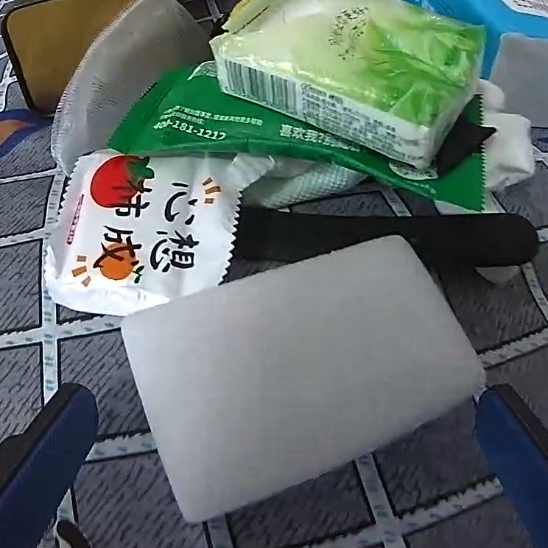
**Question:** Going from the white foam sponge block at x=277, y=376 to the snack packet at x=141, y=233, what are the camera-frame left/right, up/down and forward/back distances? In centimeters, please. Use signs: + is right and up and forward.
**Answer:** -4.2, 3.4, 3.5

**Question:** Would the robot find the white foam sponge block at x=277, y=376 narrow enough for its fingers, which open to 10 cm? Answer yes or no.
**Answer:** Yes.

